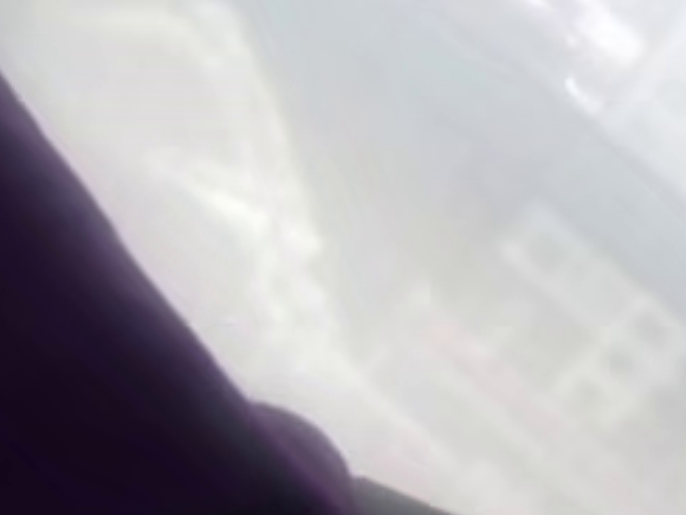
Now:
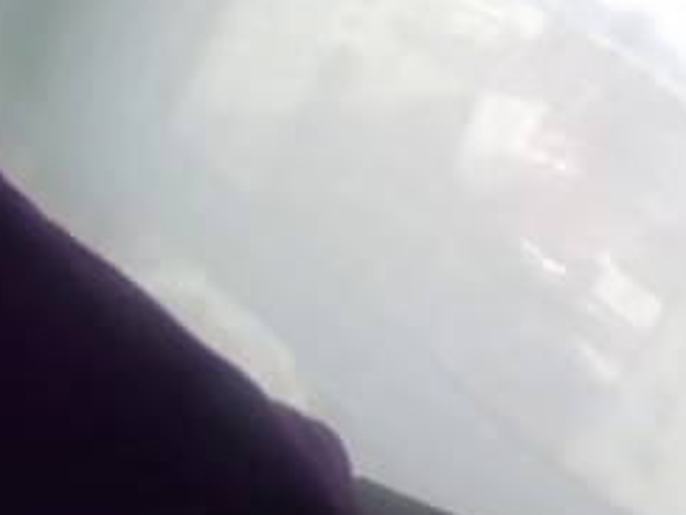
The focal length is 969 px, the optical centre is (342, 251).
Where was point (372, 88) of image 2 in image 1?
out of view
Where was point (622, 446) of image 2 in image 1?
[594, 180]
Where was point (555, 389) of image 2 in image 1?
[526, 117]
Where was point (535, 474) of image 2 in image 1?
[502, 207]
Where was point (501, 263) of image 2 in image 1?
out of view
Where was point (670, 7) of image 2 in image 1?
out of view
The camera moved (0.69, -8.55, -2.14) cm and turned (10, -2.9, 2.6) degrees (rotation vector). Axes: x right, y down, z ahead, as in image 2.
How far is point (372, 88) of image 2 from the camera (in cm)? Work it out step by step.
In image 1: out of view, so can't triangulate
Depth by eye ≈ 74.9 cm
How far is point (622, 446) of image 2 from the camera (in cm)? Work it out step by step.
In image 1: (594, 180)
Lens distortion: too large to triangulate
Depth by eye ≈ 67.9 cm
